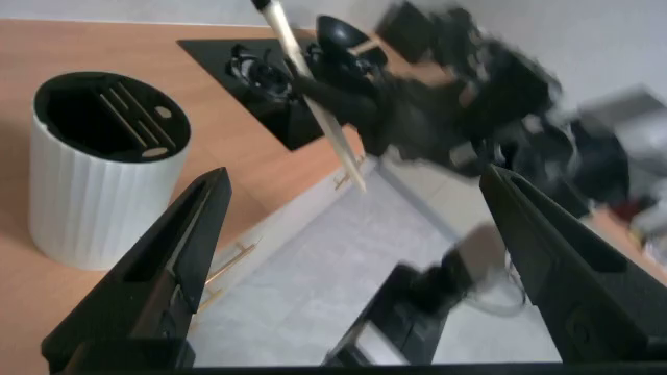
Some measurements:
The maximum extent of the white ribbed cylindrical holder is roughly 0.232 m.
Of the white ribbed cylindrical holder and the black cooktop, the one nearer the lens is the white ribbed cylindrical holder.
